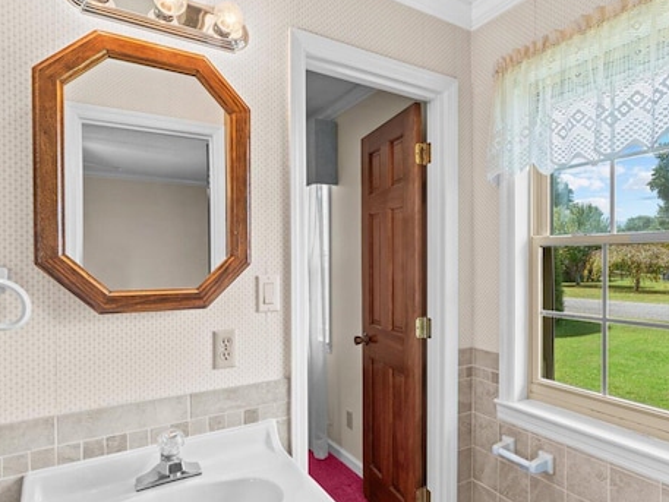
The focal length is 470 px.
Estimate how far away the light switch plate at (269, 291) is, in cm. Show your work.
Endpoints: (268, 275), (268, 312)
Actual size ≈ 12.0 cm
Apparent size = 312 - 275 = 37 px
Depth = focal length × actual size / apparent size = 470 × 12.0 / 37 = 152.4 cm
